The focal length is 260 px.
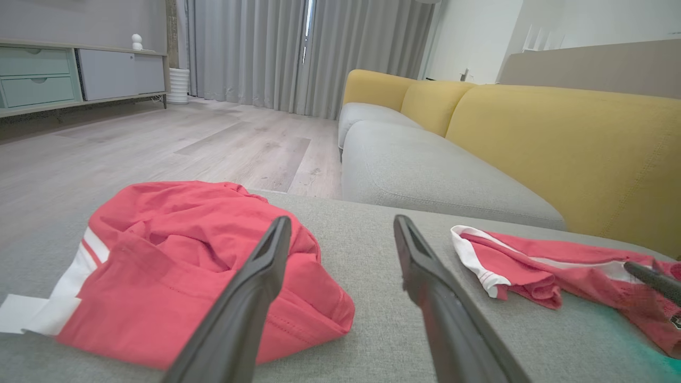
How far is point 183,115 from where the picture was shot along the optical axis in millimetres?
2387

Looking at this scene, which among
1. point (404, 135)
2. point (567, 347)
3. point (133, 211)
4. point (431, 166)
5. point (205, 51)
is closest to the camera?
point (567, 347)

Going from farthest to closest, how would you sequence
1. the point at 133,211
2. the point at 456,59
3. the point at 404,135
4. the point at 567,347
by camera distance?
the point at 456,59 → the point at 404,135 → the point at 133,211 → the point at 567,347

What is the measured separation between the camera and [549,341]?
0.224 meters

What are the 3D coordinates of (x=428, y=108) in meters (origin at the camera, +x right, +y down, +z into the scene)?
(0.644, -0.706, 1.916)

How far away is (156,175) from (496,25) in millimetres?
2287

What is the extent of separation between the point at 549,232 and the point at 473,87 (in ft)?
4.321

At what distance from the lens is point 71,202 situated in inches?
35.90

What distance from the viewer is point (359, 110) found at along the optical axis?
199.7 cm

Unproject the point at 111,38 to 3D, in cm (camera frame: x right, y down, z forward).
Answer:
(-194.4, -140.0, 208.5)

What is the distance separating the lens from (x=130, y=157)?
52.70 inches

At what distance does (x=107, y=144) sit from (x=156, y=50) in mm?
1825

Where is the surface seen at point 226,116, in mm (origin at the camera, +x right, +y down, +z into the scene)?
(-1164, -893, 2635)

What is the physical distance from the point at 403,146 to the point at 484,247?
0.707 metres

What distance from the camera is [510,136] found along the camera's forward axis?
40.49 inches

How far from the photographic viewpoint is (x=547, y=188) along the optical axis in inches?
31.73

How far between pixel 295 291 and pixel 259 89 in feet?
12.237

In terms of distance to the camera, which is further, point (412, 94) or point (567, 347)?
point (412, 94)

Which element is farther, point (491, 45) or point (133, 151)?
point (491, 45)

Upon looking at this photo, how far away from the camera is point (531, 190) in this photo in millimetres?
865

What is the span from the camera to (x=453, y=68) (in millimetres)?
2358

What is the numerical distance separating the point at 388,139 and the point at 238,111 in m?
2.462
